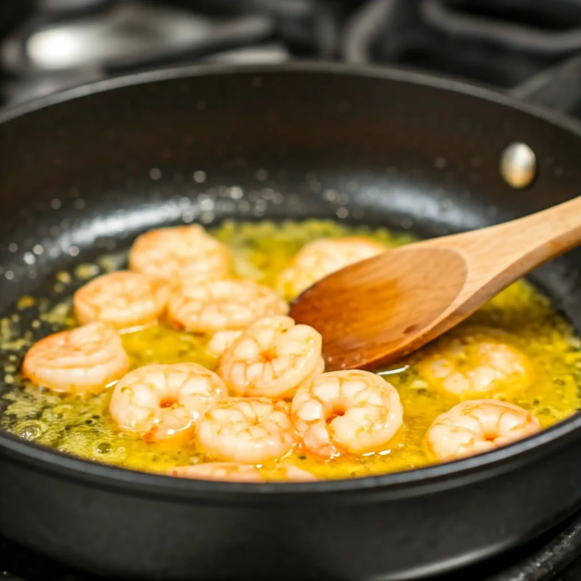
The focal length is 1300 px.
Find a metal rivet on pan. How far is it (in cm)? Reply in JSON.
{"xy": [518, 165], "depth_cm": 52.4}
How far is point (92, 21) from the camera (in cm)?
68.6
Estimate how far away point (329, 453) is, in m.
0.414
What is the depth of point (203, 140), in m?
0.553
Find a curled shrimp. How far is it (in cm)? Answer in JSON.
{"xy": [222, 306], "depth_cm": 47.3}
